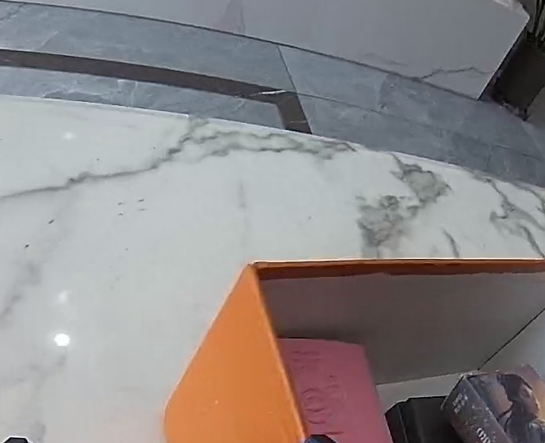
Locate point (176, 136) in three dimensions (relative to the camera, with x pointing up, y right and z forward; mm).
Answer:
(58, -63, 411)

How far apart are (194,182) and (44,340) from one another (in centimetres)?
15.1

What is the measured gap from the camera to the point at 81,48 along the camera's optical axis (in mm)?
1135

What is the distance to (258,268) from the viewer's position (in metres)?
0.197

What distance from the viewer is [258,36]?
137.7 centimetres

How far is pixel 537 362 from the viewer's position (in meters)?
0.316

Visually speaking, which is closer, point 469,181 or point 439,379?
point 439,379

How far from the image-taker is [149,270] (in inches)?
12.82

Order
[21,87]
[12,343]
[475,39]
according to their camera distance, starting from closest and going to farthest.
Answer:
[12,343] → [21,87] → [475,39]

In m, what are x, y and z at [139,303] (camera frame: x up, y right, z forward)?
(-0.042, -0.068, 0.310)

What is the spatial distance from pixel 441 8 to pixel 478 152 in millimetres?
355

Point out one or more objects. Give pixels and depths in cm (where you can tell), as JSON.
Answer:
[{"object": "orange box", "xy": [234, 413], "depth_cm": 19.9}, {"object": "card box", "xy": [529, 441]}]

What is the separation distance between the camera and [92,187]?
13.84 inches

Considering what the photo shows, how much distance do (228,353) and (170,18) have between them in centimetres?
121.3

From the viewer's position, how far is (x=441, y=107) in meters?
1.519

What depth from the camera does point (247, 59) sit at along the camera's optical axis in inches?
51.56

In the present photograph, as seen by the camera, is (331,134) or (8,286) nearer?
(8,286)

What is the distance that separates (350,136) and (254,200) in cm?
87.0
